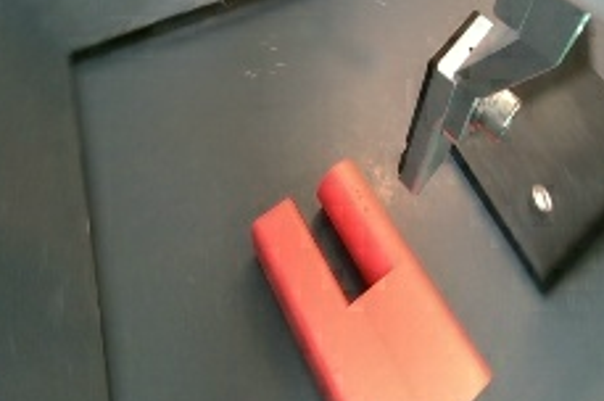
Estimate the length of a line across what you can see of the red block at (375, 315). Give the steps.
Physical size ≈ 6.0 cm
Edge pixels: (309, 359), (428, 281)
Apparent size = sqrt((428 - 309)^2 + (359 - 281)^2) = 142 px
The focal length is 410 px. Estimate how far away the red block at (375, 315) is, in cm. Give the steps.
Depth = focal length * physical size / apparent size = 410 * 6.0 / 142 = 17.3 cm
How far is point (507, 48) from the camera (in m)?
0.096
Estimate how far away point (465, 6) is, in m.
0.317
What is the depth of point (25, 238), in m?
0.183
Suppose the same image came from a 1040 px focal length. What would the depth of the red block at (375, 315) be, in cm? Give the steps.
Depth = focal length * physical size / apparent size = 1040 * 6.0 / 142 = 43.9 cm
